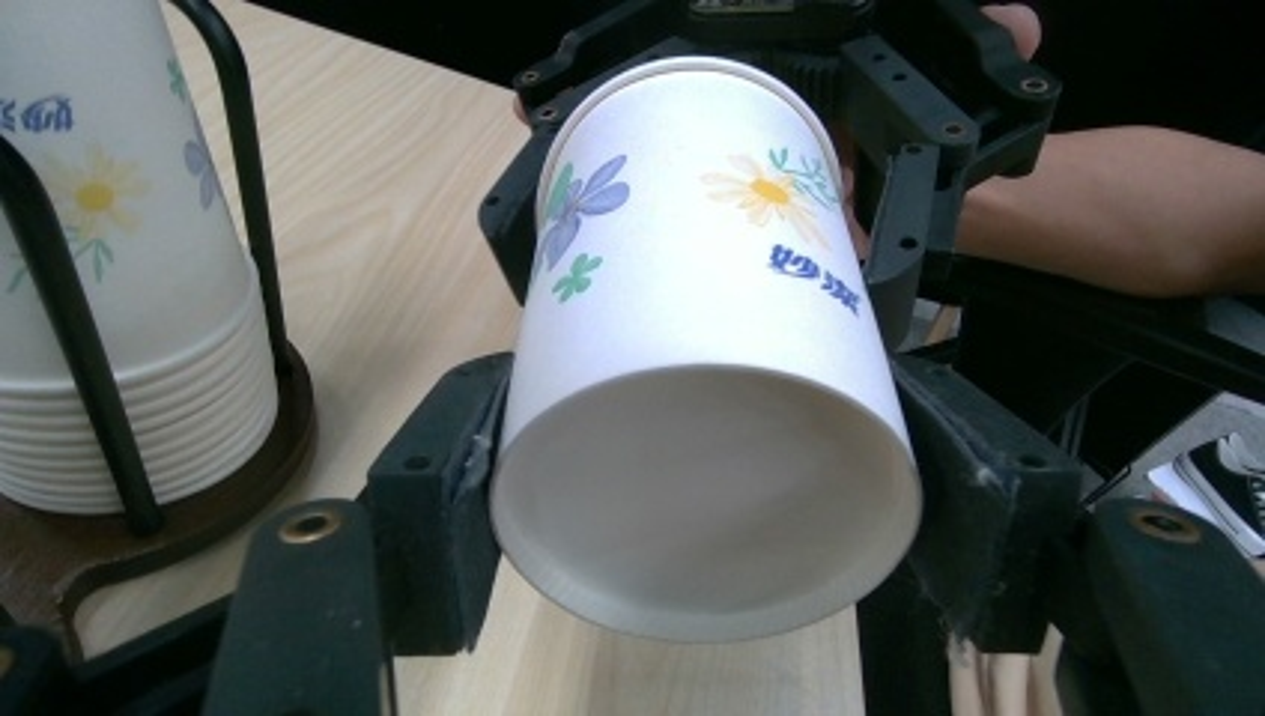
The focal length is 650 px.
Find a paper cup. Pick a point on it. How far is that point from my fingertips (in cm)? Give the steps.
Where the fingertips would meet: pixel (688, 401), depth ≈ 11.4 cm
Paper cup: pixel (708, 496), depth ≈ 7.1 cm
Ahead = object depth − fingertip depth = 7.1 − 11.4 = -4.3 cm
Right of the fingertips ≈ -0.1 cm
Down from the fingertips ≈ 0.8 cm
Total distance = √(ahead² + right² + down²) = √((-4.3)² + (-0.1)² + 0.8²) = 4.4 cm
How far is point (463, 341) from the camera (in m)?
0.275
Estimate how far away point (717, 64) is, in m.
0.104
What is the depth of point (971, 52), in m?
0.156
